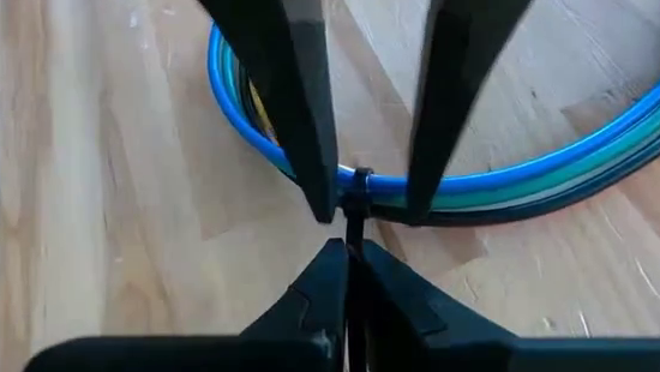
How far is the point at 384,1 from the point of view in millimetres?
166

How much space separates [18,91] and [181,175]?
0.388ft

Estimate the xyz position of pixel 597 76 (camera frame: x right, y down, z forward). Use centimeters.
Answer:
(9.1, -3.7, 13.5)

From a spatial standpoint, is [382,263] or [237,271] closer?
[382,263]

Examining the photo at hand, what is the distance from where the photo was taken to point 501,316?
11.3 centimetres

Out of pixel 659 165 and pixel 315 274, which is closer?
pixel 315 274

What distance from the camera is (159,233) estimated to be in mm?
145

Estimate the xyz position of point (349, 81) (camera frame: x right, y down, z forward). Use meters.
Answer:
(0.008, -0.041, 0.154)

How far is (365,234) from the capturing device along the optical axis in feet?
0.425

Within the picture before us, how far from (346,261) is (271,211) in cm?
5.8

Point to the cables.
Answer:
[556, 171]

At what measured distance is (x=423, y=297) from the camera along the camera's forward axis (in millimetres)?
71

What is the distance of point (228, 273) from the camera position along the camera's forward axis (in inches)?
5.28

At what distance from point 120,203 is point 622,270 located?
0.174 meters

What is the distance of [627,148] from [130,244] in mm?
169

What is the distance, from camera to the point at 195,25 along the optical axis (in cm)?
18.5

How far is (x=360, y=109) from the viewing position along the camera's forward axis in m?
0.148

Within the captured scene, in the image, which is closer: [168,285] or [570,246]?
[570,246]
